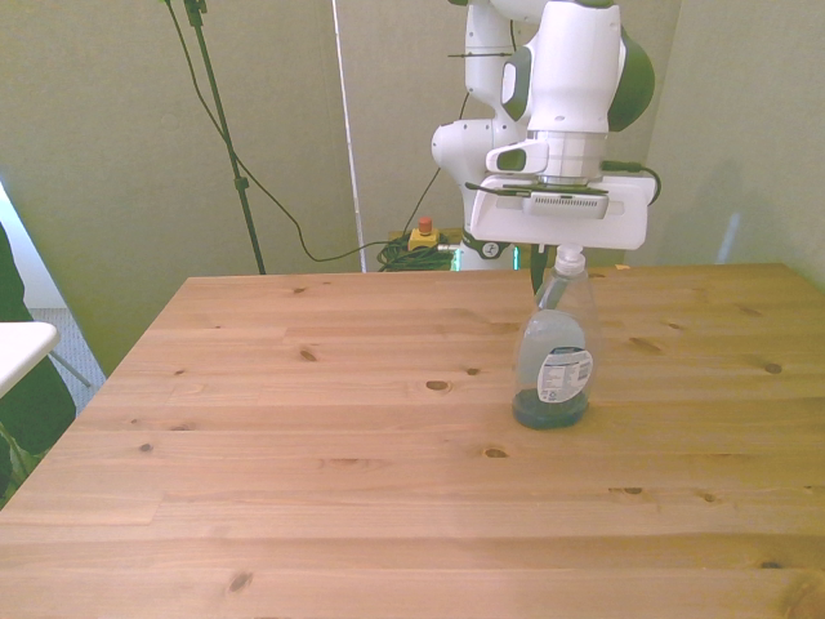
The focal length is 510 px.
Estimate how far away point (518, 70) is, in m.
0.563
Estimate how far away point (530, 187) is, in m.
0.561
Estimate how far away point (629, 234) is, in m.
0.569
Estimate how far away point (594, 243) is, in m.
0.579
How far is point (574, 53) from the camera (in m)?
0.495
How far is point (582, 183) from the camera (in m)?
0.555
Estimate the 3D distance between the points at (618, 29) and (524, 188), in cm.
17.5
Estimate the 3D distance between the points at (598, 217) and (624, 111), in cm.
14.2
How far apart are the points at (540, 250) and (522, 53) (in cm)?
22.2
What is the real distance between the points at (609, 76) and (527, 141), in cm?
9.8
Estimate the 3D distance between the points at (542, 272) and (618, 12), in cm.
27.7
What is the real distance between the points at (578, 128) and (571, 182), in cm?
5.7
